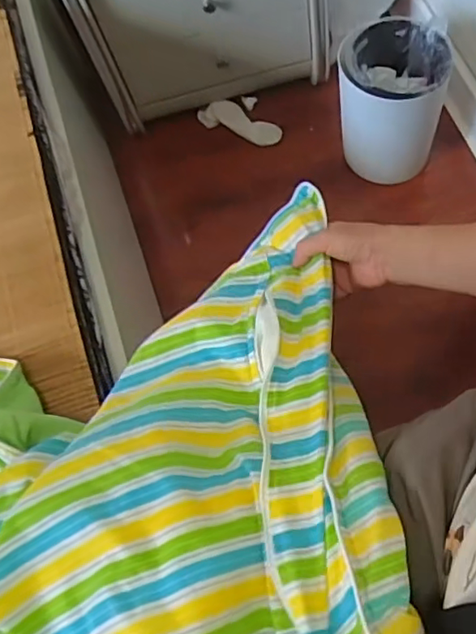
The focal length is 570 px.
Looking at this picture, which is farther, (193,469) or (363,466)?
(193,469)

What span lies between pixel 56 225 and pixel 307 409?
0.470 m

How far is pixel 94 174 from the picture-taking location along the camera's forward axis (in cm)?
125.9

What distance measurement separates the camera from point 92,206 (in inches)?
47.80

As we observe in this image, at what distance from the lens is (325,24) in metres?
1.258

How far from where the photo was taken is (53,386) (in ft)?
2.310

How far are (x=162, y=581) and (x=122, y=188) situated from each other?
1.022 metres

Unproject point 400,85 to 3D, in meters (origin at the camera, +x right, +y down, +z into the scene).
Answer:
(0.337, -0.469, 1.109)

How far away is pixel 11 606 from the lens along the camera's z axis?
471mm

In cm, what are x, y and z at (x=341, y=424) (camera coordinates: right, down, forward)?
(9.6, 9.6, 49.2)

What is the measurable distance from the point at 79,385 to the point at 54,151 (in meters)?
0.382

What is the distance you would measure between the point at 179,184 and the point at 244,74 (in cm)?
28.4

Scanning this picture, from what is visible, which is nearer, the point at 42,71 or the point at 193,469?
the point at 193,469

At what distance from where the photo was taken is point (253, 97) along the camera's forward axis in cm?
135.4

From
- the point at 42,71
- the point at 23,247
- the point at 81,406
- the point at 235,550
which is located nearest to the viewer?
the point at 235,550

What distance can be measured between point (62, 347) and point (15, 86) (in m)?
0.443

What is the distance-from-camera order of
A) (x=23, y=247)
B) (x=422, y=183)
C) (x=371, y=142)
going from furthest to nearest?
(x=422, y=183), (x=371, y=142), (x=23, y=247)

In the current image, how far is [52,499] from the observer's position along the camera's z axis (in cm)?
48.1

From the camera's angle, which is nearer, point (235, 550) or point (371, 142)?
point (235, 550)

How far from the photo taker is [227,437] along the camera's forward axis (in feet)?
1.703

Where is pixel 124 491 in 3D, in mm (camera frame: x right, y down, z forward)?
(-82, 138, 472)

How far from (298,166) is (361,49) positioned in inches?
12.87

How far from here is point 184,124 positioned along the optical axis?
1362 mm
